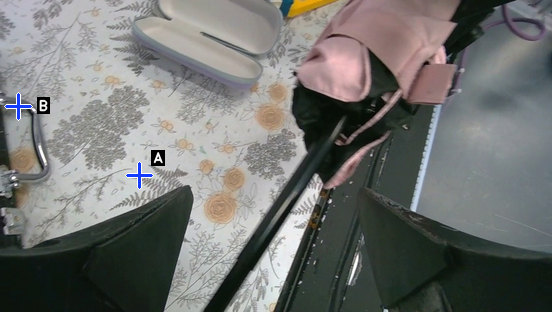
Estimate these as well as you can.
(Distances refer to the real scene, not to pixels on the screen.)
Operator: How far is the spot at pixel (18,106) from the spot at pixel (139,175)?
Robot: Roughly 0.169 m.
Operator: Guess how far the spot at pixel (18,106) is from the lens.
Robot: Roughly 0.340 m.
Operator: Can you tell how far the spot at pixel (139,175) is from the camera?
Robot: Roughly 0.349 m.
